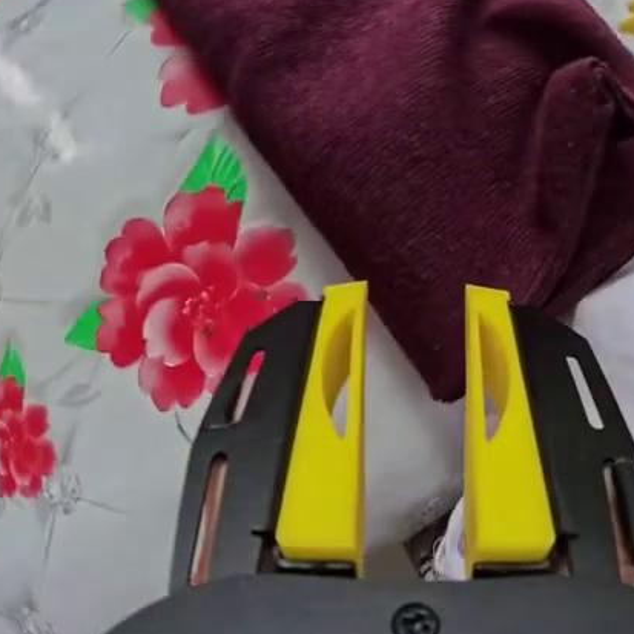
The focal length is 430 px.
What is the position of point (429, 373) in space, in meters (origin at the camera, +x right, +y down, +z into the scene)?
(0.078, 0.041, 0.297)

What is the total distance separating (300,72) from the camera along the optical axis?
0.974 ft

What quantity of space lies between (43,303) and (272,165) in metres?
0.215

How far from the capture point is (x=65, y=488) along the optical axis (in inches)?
12.17

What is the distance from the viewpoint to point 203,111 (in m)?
0.334

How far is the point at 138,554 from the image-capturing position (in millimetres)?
304

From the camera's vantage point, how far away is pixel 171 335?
32.0cm

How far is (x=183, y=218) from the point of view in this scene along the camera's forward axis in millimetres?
328

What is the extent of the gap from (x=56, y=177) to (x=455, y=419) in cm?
37.9

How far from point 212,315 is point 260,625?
0.922 feet

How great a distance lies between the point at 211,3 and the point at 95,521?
0.423 m

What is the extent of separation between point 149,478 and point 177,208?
203mm

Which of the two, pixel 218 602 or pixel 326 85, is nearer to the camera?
pixel 218 602

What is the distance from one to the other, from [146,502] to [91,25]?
42.3cm

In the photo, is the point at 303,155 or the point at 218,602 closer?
the point at 218,602

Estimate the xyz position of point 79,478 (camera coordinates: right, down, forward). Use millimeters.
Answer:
(-192, 124, 310)

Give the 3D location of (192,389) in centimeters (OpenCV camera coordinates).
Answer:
(-9.2, 5.2, 31.6)

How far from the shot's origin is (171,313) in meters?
0.322

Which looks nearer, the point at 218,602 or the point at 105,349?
the point at 218,602

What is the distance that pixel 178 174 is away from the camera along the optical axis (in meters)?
0.330

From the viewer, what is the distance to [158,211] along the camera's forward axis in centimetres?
32.8
